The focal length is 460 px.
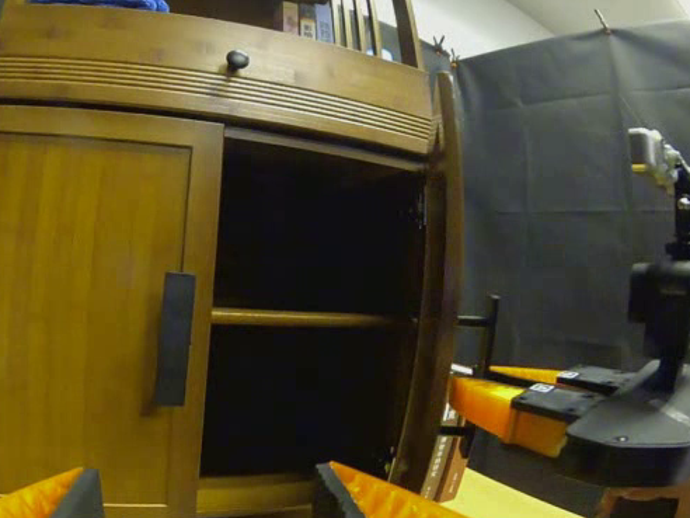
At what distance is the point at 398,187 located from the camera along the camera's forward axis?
606mm

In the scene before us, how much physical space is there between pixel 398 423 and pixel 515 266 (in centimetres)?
79.8

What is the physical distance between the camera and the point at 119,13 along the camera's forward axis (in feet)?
1.23

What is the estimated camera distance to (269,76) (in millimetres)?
451

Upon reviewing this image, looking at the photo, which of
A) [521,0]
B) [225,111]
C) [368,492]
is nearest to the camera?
[368,492]

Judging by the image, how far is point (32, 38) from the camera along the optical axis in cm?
32.5

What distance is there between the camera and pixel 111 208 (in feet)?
1.21

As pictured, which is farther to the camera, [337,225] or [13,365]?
[337,225]

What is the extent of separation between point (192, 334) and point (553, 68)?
1.30 m

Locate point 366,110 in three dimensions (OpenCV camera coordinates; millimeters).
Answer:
(34, -195, 505)

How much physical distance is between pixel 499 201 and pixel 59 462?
1255 millimetres

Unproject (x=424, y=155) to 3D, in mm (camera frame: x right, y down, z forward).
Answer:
(104, -142, 541)

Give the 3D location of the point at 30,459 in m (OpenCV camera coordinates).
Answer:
(-0.298, 0.238, 0.327)

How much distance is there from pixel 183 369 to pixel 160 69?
34.1 cm

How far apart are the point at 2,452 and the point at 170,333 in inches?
9.27

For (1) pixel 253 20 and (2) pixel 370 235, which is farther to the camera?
(1) pixel 253 20

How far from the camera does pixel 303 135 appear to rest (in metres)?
0.48

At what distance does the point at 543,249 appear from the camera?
115.7 centimetres

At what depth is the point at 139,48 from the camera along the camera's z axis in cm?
38.2

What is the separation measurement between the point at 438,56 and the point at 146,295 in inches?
55.56

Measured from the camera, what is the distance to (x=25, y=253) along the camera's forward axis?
1.076 ft

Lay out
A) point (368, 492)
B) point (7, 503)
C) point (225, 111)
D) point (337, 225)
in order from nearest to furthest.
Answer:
1. point (7, 503)
2. point (368, 492)
3. point (225, 111)
4. point (337, 225)

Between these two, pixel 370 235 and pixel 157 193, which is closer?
pixel 157 193
